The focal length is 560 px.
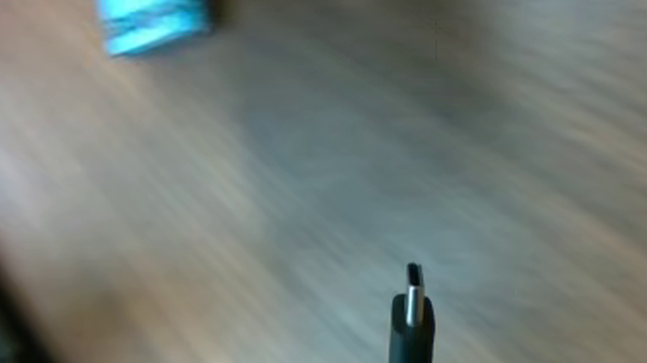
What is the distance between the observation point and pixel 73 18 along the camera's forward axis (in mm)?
289

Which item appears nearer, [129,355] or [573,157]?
[573,157]

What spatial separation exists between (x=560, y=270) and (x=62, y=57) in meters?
0.268

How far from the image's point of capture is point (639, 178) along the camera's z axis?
11.3cm

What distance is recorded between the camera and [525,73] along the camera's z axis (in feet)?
0.426

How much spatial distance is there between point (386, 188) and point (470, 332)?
48mm

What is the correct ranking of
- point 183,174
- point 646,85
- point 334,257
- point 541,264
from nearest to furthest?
point 646,85 → point 541,264 → point 334,257 → point 183,174

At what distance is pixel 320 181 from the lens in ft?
0.605

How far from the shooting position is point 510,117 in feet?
0.439

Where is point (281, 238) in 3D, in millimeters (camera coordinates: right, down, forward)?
(-14, 20, 203)

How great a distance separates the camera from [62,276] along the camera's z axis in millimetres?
350

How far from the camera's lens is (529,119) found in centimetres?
13.0

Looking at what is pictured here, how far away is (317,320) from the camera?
196 mm

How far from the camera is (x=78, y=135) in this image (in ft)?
1.002

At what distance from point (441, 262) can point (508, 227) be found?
2.4cm

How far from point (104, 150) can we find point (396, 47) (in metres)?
0.183

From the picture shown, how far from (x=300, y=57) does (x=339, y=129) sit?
0.028 m

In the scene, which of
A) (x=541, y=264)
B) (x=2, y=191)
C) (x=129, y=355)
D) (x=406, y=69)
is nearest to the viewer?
(x=541, y=264)

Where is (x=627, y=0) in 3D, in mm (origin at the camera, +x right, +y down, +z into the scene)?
(64, -38, 112)

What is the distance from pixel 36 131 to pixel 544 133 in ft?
0.989

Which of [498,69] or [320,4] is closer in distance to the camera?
[498,69]

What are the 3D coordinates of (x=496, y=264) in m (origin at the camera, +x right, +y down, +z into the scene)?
(0.046, 0.022, 0.142)

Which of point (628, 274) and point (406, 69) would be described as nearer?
point (628, 274)
